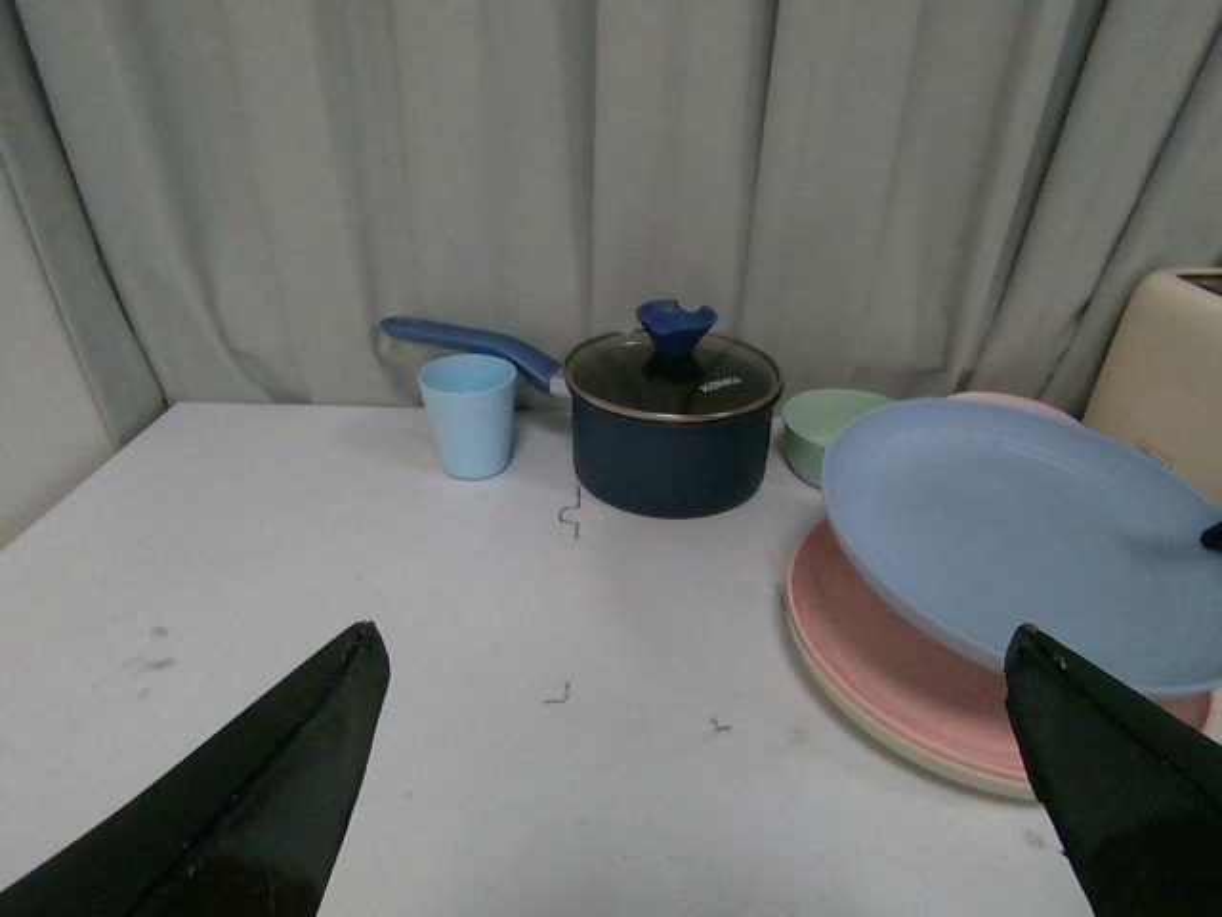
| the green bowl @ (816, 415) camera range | 67.0 cm |
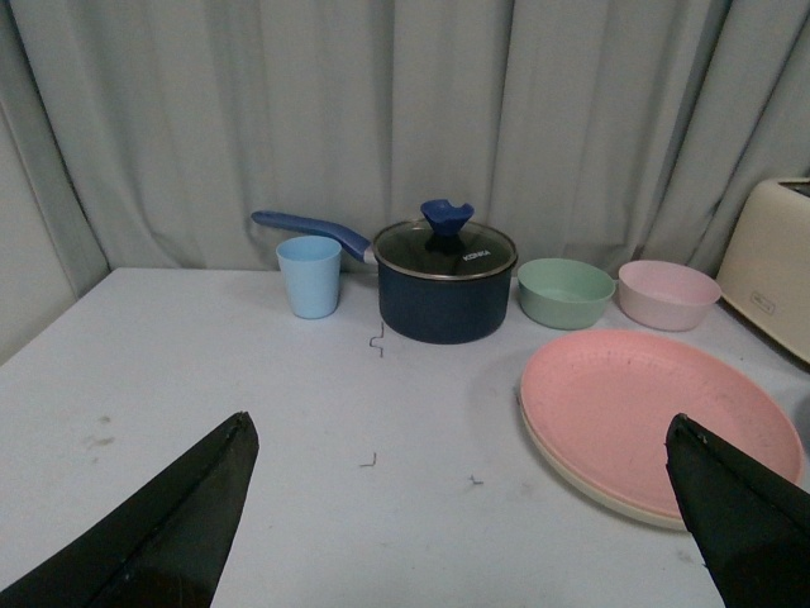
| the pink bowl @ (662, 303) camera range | 59.8 cm |
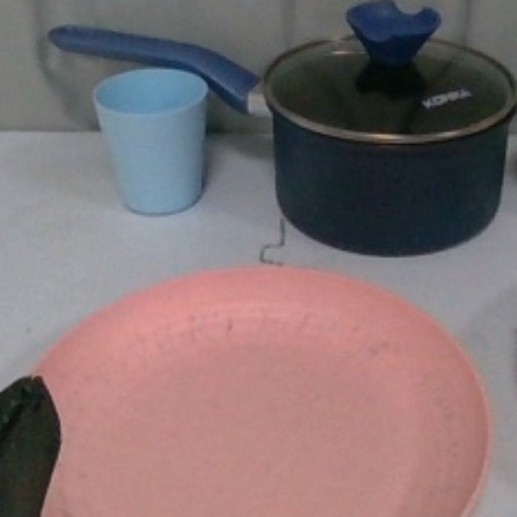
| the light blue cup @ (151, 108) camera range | 63.1 cm |
